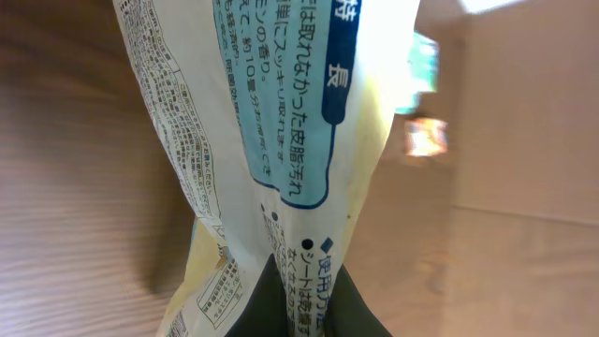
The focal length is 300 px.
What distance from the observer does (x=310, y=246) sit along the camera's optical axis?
0.208ft

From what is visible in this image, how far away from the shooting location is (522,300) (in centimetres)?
53.3

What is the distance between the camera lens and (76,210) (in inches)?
6.62

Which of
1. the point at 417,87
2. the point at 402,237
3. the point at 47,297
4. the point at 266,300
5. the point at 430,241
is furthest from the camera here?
the point at 430,241

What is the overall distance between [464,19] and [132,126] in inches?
27.02

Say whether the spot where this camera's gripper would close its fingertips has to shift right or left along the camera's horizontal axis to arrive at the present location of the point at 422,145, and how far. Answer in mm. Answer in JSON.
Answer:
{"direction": "right", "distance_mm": 201}

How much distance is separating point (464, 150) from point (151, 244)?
0.617 metres

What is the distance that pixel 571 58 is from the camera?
1.709 ft

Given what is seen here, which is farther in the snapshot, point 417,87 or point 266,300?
point 417,87

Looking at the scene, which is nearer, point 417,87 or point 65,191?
point 65,191

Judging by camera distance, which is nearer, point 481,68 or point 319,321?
point 319,321

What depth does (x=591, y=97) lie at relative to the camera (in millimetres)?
499

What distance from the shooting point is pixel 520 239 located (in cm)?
54.6

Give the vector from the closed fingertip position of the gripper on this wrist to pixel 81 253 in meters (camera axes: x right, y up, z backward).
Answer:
(-0.122, -0.014, -0.076)

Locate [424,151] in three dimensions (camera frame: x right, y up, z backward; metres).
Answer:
(0.207, 0.026, -0.491)

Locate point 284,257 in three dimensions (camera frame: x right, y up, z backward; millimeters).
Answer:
(-3, -20, -66)

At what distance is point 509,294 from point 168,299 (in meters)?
0.602

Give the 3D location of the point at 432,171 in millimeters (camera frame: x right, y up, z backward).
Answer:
(241, -8, -536)

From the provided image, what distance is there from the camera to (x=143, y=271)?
19.5 centimetres

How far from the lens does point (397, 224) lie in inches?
17.57

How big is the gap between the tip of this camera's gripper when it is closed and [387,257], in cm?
37.2

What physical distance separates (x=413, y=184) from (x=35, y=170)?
45.7 cm

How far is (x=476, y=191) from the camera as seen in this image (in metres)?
0.600

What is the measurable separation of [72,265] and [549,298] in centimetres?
67.2

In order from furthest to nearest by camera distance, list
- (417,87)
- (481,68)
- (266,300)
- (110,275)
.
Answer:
(481,68) → (417,87) → (110,275) → (266,300)

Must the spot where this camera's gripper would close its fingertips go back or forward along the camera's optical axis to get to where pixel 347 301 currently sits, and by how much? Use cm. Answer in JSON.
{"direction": "back", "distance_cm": 3.0}

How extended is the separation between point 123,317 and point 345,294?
0.594 ft
